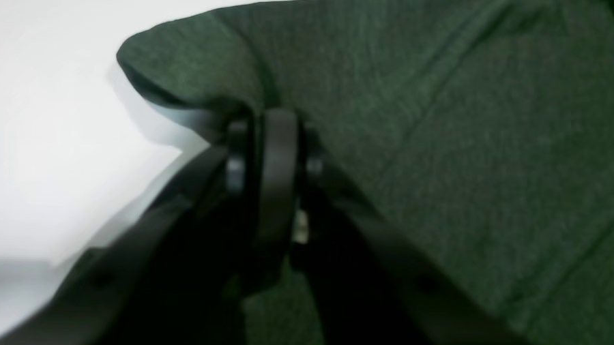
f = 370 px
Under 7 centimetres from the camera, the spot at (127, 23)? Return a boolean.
False
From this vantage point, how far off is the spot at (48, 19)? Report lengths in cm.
12.0
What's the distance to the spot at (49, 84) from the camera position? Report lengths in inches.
4.7
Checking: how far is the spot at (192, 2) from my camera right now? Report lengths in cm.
14.0
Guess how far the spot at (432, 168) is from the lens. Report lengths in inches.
6.5
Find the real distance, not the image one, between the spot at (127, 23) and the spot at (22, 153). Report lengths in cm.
5.8
